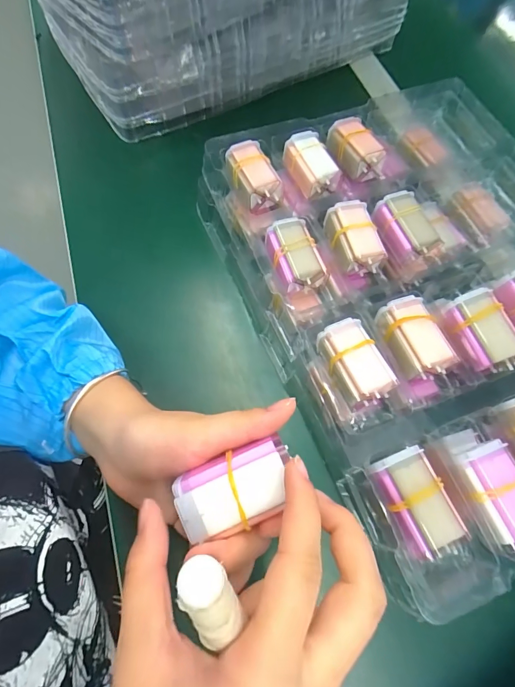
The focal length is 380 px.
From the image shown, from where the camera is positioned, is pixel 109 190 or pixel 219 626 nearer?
pixel 219 626

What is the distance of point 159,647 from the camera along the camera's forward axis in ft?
0.493

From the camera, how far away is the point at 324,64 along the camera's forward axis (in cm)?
49.1

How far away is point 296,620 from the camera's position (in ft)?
0.459

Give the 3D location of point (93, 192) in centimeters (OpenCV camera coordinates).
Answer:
(-29.0, -26.7, 65.3)

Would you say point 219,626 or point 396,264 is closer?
point 219,626

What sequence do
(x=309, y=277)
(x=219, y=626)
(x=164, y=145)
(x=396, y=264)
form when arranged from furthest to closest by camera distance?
(x=164, y=145) → (x=396, y=264) → (x=309, y=277) → (x=219, y=626)

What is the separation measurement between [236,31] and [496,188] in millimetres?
318

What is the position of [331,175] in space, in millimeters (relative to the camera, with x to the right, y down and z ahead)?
(66, -153, 339)

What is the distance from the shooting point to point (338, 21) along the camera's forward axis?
0.450 meters

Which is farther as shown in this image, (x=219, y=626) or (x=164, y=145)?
(x=164, y=145)

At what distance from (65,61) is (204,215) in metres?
0.313

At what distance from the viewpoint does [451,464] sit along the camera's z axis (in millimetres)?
258

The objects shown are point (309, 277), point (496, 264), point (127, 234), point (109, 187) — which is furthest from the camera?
point (127, 234)

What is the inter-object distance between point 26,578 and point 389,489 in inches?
8.18

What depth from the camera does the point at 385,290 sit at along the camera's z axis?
331mm

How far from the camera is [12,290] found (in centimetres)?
28.4

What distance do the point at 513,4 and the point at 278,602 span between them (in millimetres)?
2758

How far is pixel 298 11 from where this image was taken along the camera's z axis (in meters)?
0.416

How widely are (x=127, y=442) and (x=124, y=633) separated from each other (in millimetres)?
83

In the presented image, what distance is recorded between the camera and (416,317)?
0.282m

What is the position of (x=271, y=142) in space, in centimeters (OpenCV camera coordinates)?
(1.4, -19.8, 36.5)

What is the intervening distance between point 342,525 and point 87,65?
47.7 cm
